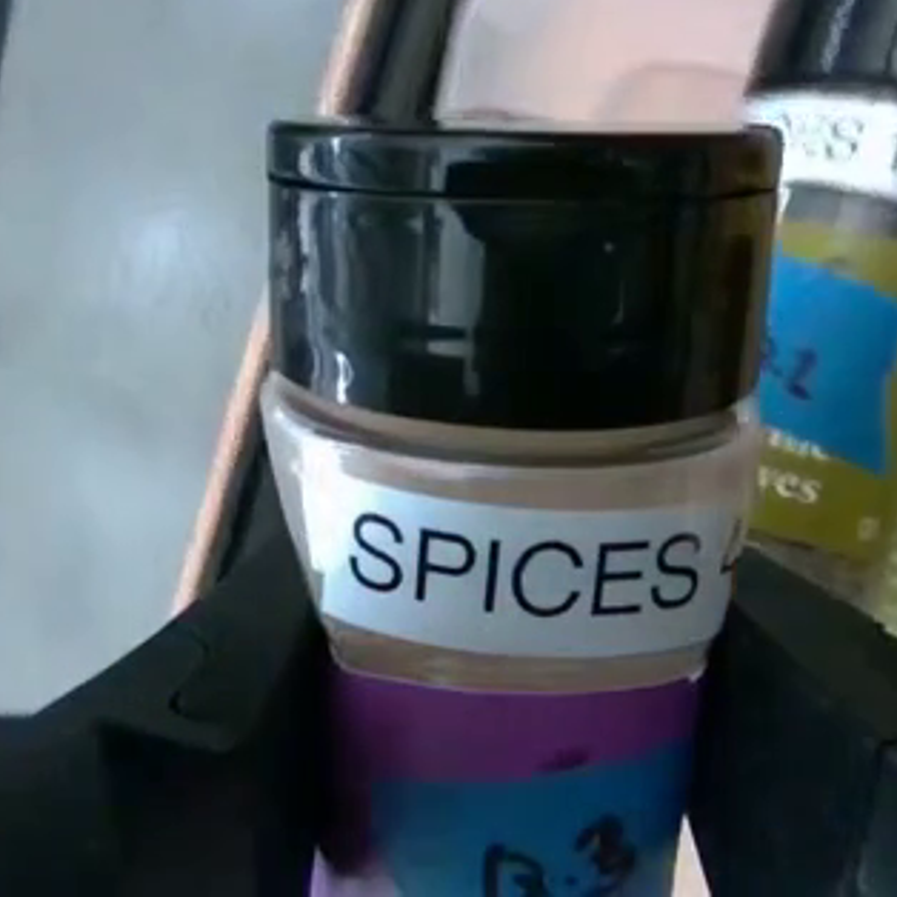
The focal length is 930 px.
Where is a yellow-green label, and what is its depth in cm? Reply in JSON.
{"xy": [869, 295], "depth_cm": 13.0}
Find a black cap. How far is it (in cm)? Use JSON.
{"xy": [521, 267], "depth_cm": 6.2}
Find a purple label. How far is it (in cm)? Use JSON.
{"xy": [507, 792], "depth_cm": 7.2}
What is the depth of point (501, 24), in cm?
24.0
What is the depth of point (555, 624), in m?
0.07
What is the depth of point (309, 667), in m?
0.07
